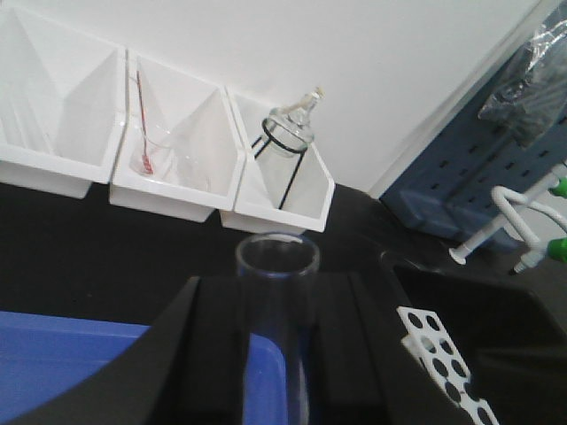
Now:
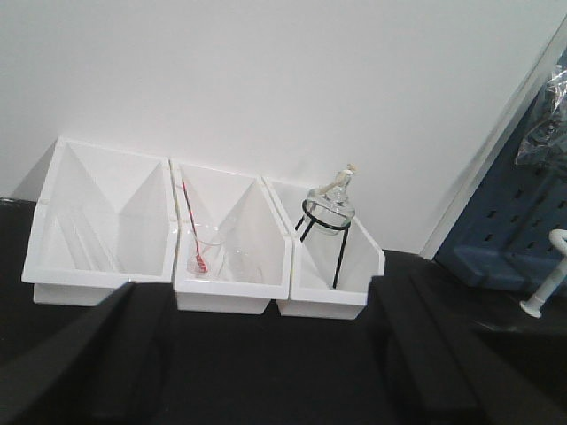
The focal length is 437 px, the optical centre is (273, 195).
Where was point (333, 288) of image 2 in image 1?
[279, 209]
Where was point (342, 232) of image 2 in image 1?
[297, 155]
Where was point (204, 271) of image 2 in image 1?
[149, 172]
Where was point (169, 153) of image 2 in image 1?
[127, 40]
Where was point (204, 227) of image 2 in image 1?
[155, 127]
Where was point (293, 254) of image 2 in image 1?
[244, 168]
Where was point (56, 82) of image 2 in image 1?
out of view
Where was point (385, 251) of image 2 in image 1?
[336, 184]
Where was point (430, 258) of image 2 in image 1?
[376, 198]
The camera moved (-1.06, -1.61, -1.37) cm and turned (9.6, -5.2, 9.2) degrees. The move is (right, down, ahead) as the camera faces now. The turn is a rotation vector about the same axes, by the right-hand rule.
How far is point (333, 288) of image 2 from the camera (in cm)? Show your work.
In image 1: (279, 209)
Lens distortion: small
Corrected for the turn = (279, 209) rotated by (-9.6, 5.2, -9.2) degrees = (327, 279)
Parallax in y = 279 - 288 = -9 px, too small to triangulate
Depth by eye: about 72.4 cm
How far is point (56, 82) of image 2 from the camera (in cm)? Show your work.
In image 1: out of view, so can't triangulate
Depth by eye: about 58.5 cm
